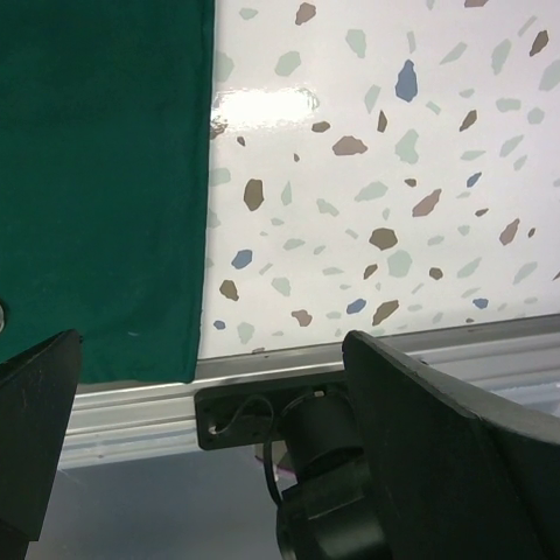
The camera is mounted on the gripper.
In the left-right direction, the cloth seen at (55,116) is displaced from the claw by 80 millimeters left.
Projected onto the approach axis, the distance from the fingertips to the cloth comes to 133 millimeters.
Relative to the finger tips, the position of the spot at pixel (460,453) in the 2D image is lower.
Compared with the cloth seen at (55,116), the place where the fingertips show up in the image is lower.
